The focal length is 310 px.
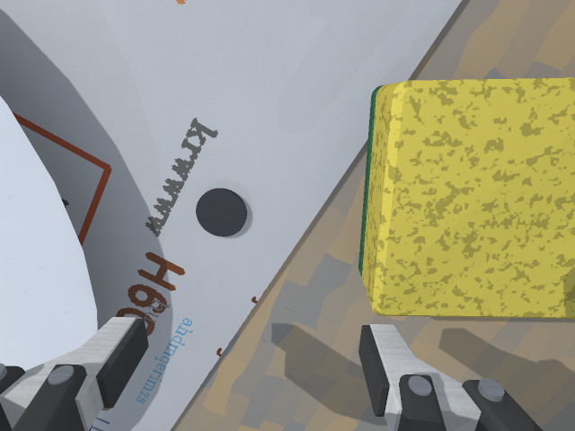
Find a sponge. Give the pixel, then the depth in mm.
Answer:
(471, 198), 81 mm

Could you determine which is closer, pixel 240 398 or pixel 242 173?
pixel 242 173

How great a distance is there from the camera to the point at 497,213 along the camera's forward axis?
82 millimetres

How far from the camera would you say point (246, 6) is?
92 millimetres

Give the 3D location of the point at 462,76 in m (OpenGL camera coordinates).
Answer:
(0.055, 0.044, -0.098)

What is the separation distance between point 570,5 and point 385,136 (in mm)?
70

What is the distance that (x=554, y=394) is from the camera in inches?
5.56

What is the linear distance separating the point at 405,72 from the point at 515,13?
0.113ft

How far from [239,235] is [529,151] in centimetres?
9.1

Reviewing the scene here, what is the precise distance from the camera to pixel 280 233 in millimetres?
117

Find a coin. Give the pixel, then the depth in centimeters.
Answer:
(221, 212), 11.3 centimeters

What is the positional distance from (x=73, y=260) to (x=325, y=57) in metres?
0.106

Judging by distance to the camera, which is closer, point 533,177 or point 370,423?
point 533,177

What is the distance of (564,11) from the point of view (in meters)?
0.091

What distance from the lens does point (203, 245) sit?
4.72 inches

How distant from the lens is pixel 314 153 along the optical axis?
10.6cm

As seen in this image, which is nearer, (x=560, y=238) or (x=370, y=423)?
(x=560, y=238)

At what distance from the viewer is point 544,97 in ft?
0.237

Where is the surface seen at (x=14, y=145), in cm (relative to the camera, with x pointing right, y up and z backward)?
(-8.0, 2.1, -9.2)
